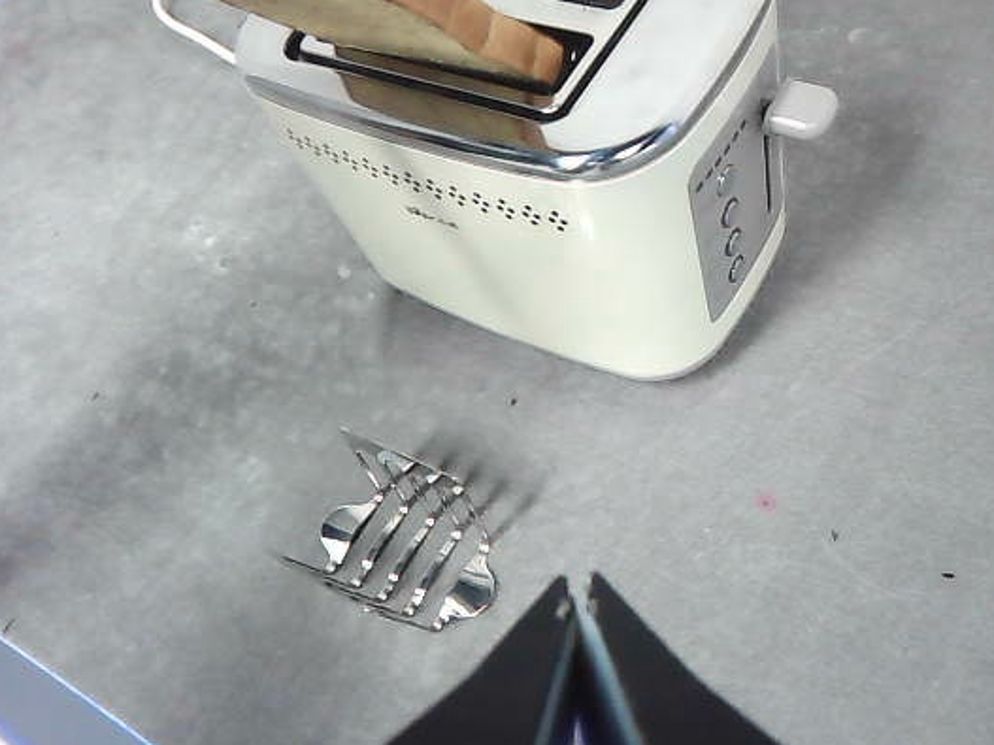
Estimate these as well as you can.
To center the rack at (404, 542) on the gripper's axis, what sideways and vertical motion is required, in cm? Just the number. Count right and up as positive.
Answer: (-9.7, -15.4)
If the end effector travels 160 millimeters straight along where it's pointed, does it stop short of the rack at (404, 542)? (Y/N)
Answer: Y
